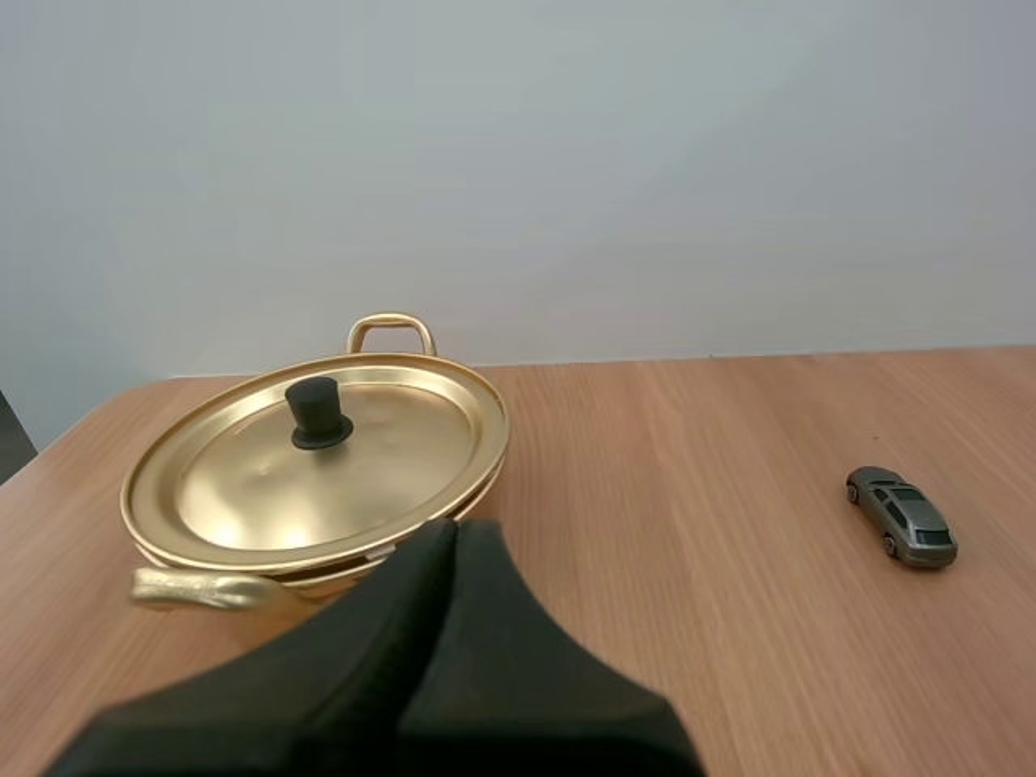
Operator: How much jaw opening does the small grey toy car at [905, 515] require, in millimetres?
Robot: 27 millimetres
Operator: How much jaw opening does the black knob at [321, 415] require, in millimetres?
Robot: 20 millimetres
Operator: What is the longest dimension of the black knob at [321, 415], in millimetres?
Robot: 31 millimetres
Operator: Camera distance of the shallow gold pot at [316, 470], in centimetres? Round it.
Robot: 26 centimetres
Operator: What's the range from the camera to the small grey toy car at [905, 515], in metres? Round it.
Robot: 0.30 metres
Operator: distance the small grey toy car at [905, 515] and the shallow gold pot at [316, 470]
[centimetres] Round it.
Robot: 27 centimetres
